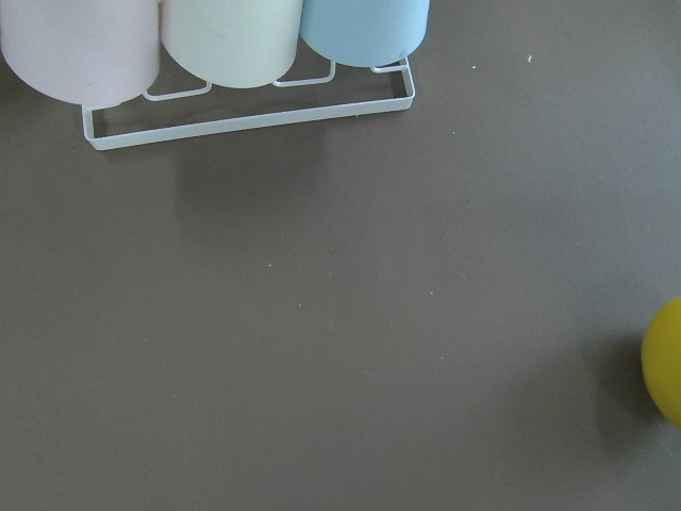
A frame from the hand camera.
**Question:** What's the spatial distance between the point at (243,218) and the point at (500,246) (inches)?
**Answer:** 7.1 inches

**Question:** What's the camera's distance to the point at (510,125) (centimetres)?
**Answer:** 37.3 centimetres

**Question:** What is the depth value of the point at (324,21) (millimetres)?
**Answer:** 258 millimetres

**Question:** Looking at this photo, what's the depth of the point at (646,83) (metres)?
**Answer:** 0.393 metres

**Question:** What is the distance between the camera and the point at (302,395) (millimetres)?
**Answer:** 311 millimetres

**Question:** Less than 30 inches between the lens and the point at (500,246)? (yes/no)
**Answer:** Yes

